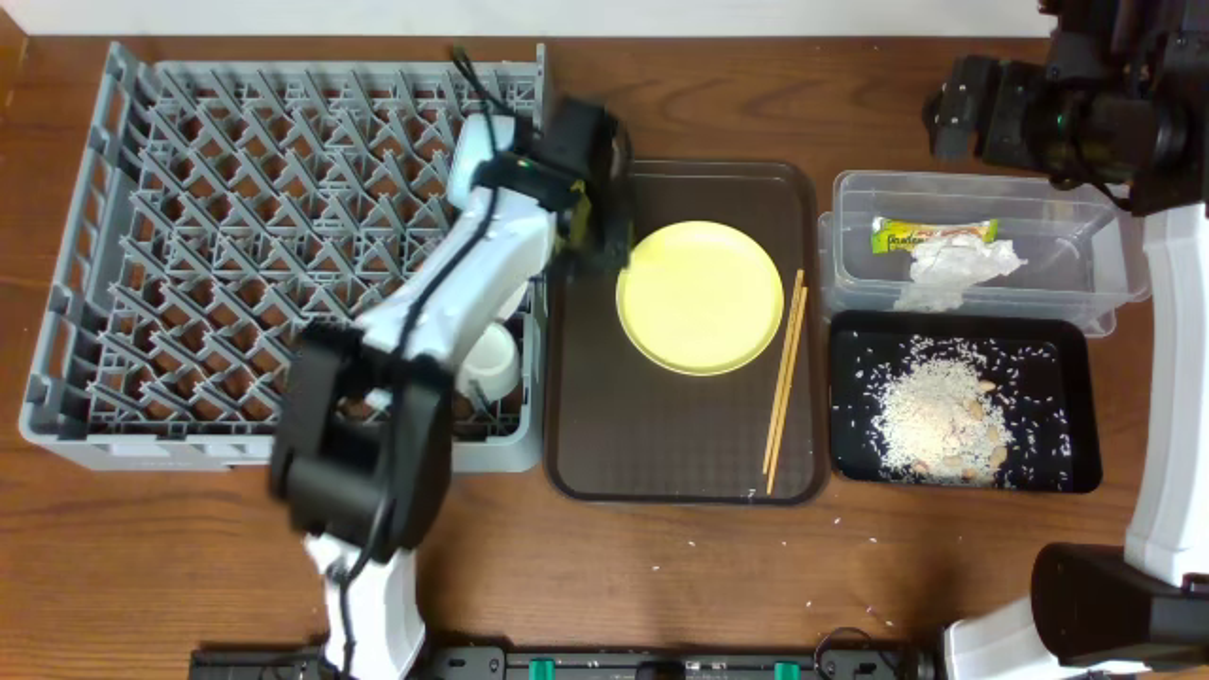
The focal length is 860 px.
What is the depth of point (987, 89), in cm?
57.4
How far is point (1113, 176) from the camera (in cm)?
50.1
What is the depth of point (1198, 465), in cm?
40.2
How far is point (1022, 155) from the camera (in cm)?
56.9
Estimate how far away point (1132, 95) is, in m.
0.48
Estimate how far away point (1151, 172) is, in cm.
41.9
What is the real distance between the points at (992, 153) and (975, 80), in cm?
5.1
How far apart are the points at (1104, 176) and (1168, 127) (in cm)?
11.0
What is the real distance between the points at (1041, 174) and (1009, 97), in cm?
5.8
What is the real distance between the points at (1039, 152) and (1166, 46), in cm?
11.7
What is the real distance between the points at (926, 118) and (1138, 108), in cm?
22.4
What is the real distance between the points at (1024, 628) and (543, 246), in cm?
41.3
